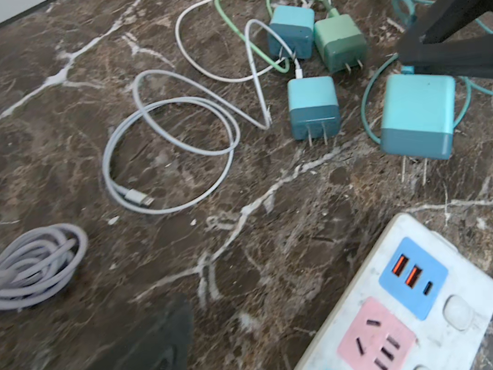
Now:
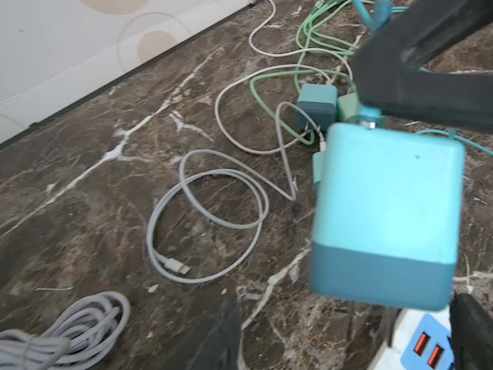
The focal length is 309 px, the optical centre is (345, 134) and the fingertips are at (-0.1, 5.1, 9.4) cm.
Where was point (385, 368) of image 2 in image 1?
[364, 288]
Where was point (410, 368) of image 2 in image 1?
[388, 287]
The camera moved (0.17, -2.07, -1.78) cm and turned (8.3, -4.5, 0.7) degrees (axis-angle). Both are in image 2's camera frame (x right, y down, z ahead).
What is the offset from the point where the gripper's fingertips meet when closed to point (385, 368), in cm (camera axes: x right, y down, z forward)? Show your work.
Match in image 1: (364, 288)
Lens distortion: small, but non-square pixels can throw off triangulation
Depth ≈ 19.1 cm
Right of the camera ≈ 2.5 cm
Down from the camera ≈ 13.5 cm
From the fingertips = (right, down, depth) − fingertips = (2.5, 13.5, 19.1) − (-0.1, 5.1, 9.4) = (2.6, 8.4, 9.7) cm
Between the fingers? no
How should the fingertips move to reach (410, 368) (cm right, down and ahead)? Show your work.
Match in image 1: (388, 287)
Lens distortion: small, but non-square pixels can throw off triangulation
Depth ≈ 19.1 cm
Right of the camera ≈ 4.0 cm
Down from the camera ≈ 13.5 cm
From the fingertips = (right, down, depth) − fingertips = (4.0, 13.5, 19.1) − (-0.1, 5.1, 9.4) = (4.1, 8.4, 9.7) cm
Between the fingers? no
